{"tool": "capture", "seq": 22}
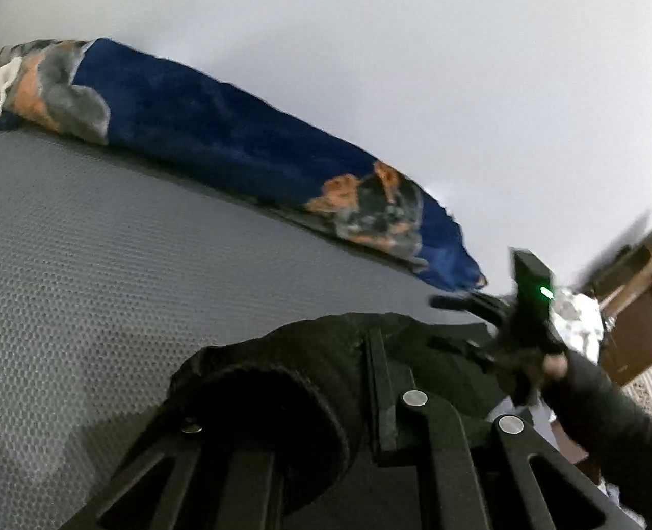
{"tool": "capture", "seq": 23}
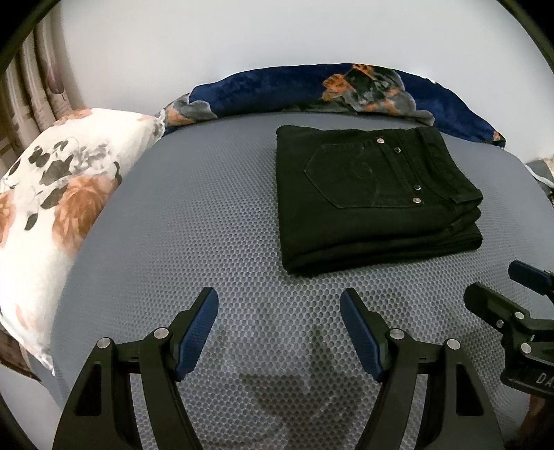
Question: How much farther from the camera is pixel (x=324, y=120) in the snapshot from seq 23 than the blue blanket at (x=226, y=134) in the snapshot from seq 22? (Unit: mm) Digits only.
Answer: 107

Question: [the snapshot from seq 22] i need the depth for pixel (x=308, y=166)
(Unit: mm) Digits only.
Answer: 351

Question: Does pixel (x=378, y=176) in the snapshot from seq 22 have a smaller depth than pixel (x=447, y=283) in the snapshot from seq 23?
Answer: no

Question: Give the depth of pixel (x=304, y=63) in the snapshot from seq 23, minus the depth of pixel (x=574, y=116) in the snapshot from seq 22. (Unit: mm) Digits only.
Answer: -65

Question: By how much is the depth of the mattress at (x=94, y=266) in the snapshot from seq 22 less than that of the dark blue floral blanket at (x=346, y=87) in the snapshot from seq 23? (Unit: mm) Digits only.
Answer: 168

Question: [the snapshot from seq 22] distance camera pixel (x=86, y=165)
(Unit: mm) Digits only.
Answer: 231

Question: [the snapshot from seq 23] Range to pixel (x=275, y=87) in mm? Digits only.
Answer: 378

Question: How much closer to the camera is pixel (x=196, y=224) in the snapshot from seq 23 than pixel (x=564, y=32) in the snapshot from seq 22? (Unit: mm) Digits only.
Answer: 66

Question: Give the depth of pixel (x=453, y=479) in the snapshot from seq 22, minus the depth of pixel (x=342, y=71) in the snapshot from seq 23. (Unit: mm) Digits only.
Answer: -301

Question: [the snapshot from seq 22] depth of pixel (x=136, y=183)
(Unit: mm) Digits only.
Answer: 269

